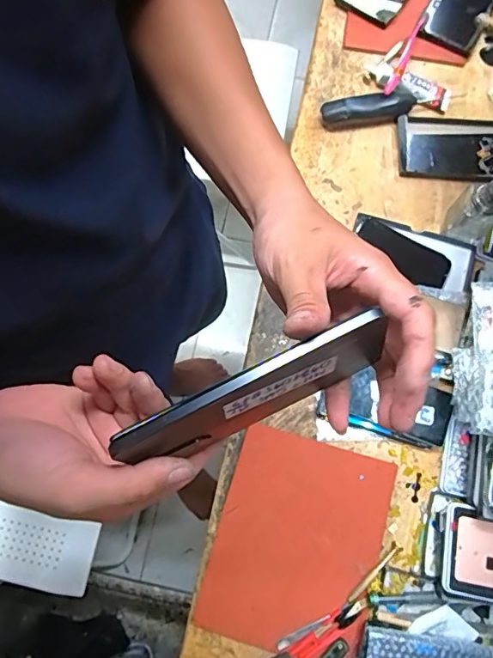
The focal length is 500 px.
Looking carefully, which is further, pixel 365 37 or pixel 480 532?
pixel 365 37

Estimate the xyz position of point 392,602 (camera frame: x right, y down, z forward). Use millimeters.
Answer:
(177, 332, 607)

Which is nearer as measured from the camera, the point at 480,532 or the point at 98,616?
the point at 480,532

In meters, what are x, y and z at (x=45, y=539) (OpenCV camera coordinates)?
(-0.361, 0.378, 0.895)

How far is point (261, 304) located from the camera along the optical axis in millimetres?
709

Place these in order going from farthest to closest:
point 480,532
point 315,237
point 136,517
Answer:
point 136,517 → point 480,532 → point 315,237

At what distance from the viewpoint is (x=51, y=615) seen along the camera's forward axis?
1.09 m

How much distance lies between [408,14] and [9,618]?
1356 mm

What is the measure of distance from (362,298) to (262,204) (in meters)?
0.09

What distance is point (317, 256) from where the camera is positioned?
28.6cm

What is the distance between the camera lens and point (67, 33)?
244 mm

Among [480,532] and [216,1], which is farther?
[480,532]

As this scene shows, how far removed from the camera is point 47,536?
0.90 metres

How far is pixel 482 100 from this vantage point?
0.78 metres

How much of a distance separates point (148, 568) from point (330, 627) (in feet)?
2.51

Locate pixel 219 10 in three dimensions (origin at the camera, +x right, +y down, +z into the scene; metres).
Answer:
(-0.020, -0.237, 0.372)

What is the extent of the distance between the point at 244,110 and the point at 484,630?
0.64 meters

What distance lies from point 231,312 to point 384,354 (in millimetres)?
1110

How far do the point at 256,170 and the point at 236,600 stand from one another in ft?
1.70

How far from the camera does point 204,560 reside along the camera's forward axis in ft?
2.06

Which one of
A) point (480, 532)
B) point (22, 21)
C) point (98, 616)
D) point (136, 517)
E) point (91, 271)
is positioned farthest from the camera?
point (136, 517)

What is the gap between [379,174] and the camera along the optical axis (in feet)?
2.52

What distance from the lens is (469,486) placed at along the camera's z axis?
0.62m
